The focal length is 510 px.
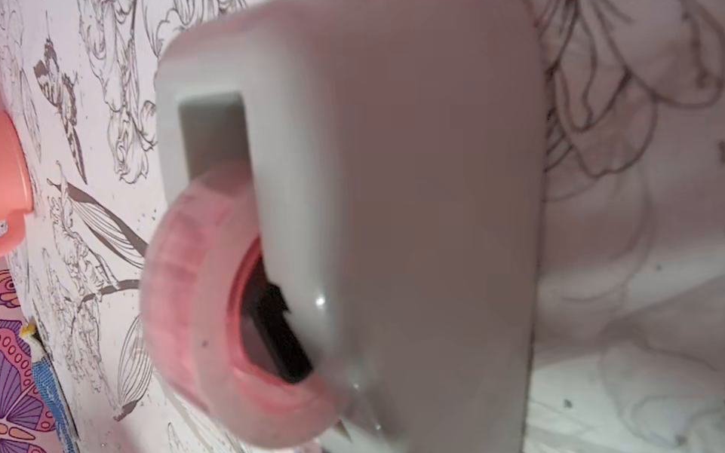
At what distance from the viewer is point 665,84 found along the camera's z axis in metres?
0.08

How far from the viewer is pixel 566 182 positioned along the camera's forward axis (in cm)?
9.6

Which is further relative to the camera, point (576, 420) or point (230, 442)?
point (230, 442)

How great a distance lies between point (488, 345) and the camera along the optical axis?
9.7 cm

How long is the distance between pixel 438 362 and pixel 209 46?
0.06 m

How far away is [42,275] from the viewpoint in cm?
48.7

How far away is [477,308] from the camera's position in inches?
3.64

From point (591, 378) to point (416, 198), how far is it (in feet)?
0.17

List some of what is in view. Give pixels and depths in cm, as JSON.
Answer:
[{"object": "pink roll", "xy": [196, 316], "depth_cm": 7.3}, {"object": "grey tape dispenser", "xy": [425, 208], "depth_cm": 7.9}]

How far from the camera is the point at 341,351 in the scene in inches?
3.05

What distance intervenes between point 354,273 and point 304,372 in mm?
25

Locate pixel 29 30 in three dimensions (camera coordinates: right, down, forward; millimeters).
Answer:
(-225, -123, 319)

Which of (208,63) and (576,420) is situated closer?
(208,63)

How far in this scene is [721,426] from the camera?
0.09 metres

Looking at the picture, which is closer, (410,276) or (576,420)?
(410,276)

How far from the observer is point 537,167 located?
3.75 inches

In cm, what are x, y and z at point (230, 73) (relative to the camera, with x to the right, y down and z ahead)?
(-2.0, -2.1, 7.4)

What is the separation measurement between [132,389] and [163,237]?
307mm
